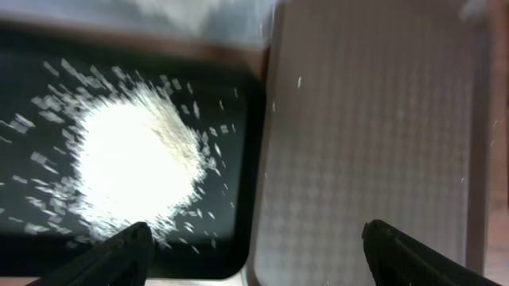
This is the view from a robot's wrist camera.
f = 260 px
Give the along-axis distance from the fingertip plane to the black tray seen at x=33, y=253. In cm, please. Roughly is fine. Say it as you would aloud.
=> eight centimetres
What lateral correction lines the TCP up with the black tray (cm)? Roughly is fine. Say it as you would aloud.
=> left nineteen centimetres
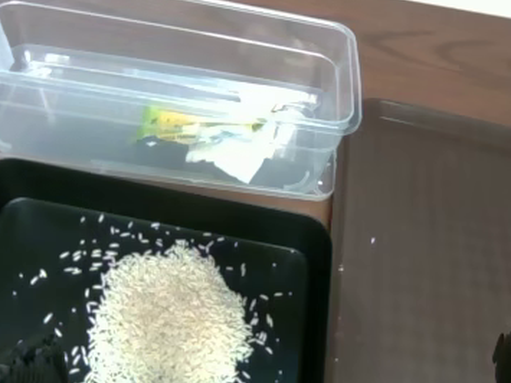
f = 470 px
Give the along-axis distance from the fingertip plane to the brown serving tray seen at x=484, y=232. In cm, please. Roughly is fine. Say it as you would aloud.
=> thirty centimetres
What lateral correction lines the TCP up with the black tray seen at x=13, y=225 (cm)? Roughly is fine. Say it as you would aloud.
=> left twenty-one centimetres
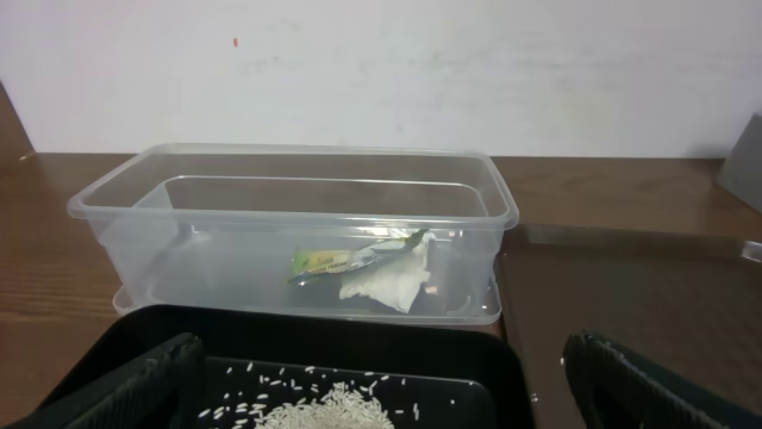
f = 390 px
Give the along-axis distance from the fingertip plane to the brown serving tray seen at x=662, y=290. In cm, please. Roughly is fine. Say it as you would aloud.
=> twenty-one centimetres
What lateral correction lines the TCP up with the black tray seen at x=458, y=368 (cm)? Roughly is fine. Say it as you would aloud.
=> right five centimetres
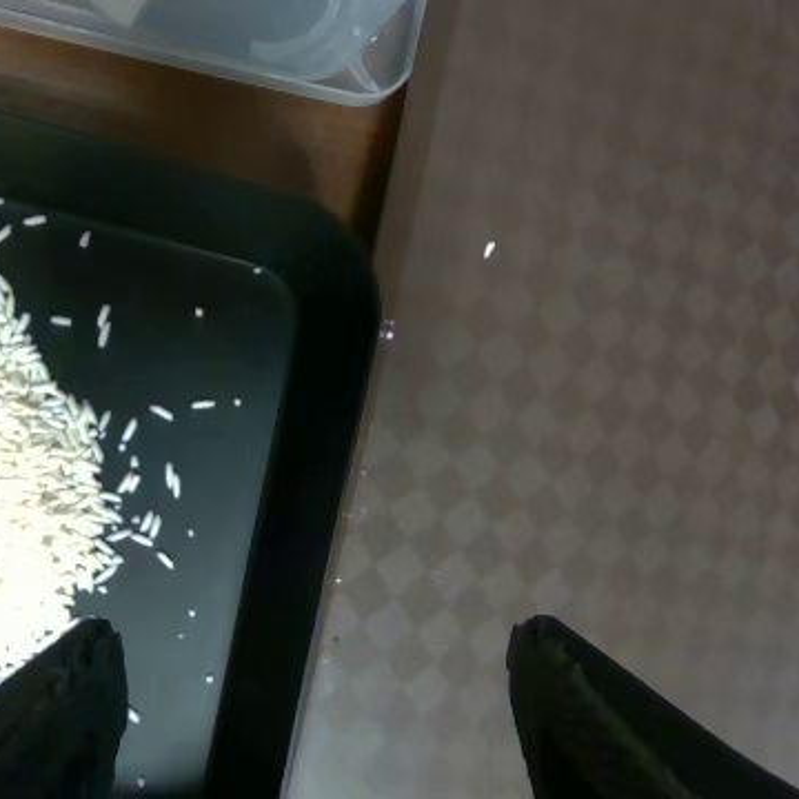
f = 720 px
Give the along-axis distance from the fingertip plane to the black tray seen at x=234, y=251. In cm, please. Roughly is fine. Say it as you would aloud.
=> thirteen centimetres
What lateral correction lines the TCP up with the black tray (cm)? Roughly is fine. Say it as you would aloud.
=> left two centimetres
